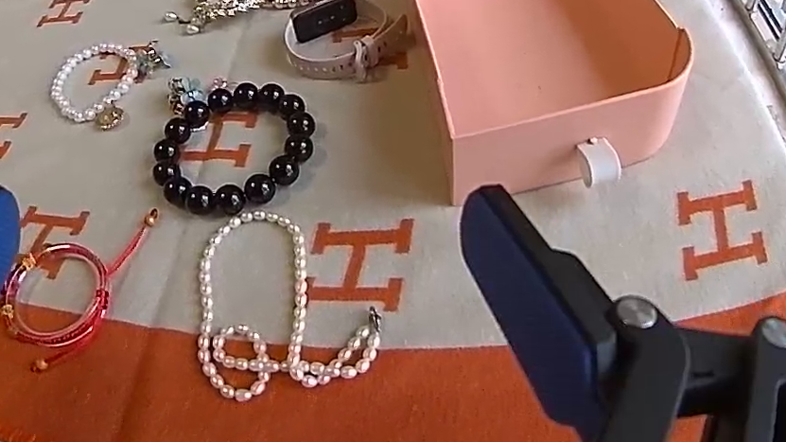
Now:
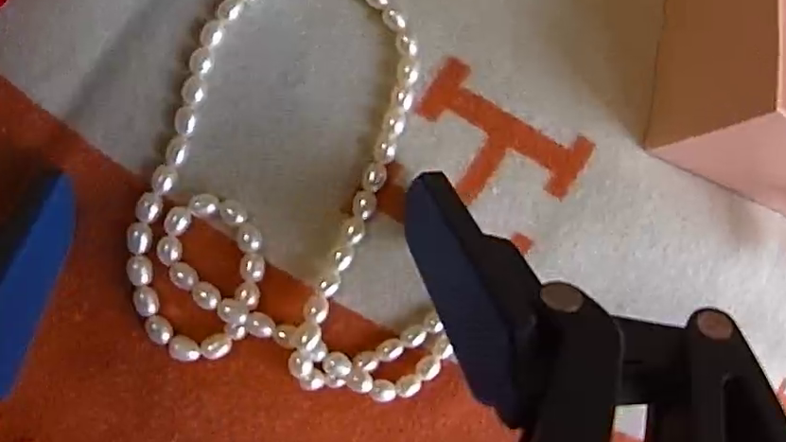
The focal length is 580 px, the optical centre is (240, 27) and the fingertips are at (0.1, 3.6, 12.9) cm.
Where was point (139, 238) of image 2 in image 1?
[204, 355]
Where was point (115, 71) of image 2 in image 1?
[168, 299]
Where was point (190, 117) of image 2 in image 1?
[208, 300]
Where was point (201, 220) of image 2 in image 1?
[229, 337]
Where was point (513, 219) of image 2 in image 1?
[383, 275]
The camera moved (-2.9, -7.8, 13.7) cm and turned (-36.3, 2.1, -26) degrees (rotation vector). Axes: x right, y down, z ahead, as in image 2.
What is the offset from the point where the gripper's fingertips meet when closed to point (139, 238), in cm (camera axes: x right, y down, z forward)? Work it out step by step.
Match in image 1: (204, 355)
Lens distortion: too large to triangulate
Estimated depth ≈ 11.6 cm
Right of the camera ≈ -2.1 cm
Down from the camera ≈ 4.5 cm
Offset = (right, down, depth) − fingertips = (-2.1, 4.5, 11.6) − (0.1, 3.6, 12.9) = (-2.2, 0.9, -1.3) cm
Between the fingers? maybe
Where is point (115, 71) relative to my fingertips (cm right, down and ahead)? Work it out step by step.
Match in image 1: (168, 299)
Lens distortion: too large to triangulate
Estimated depth ≈ 13.0 cm
Right of the camera = (x − centre x) × depth ÷ focal length = (115 − 240) × 13.0 ÷ 580 = -2.8 cm
Down from the camera = (y − centre y) × depth ÷ focal length = (71 − 27) × 13.0 ÷ 580 = 1.0 cm
Offset = (right, down, depth) − fingertips = (-2.8, 1.0, 13.0) − (0.1, 3.6, 12.9) = (-2.9, -2.6, 0.1) cm
Between the fingers? no
